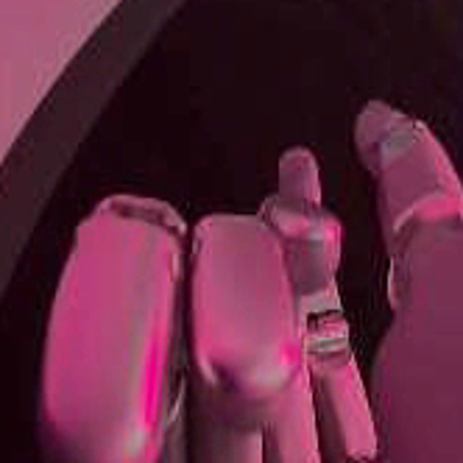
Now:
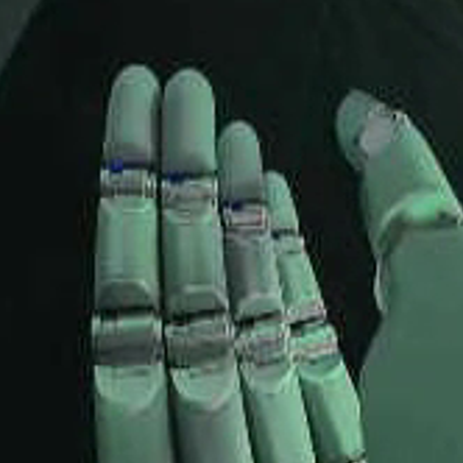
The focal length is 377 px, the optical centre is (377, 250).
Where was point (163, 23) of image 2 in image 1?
[227, 99]
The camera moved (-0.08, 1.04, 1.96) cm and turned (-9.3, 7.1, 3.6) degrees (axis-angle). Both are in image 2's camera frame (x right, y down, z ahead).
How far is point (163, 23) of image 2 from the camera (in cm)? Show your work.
Same point in image 1: (227, 99)
Lens distortion: too large to triangulate
Depth: about 55.5 cm
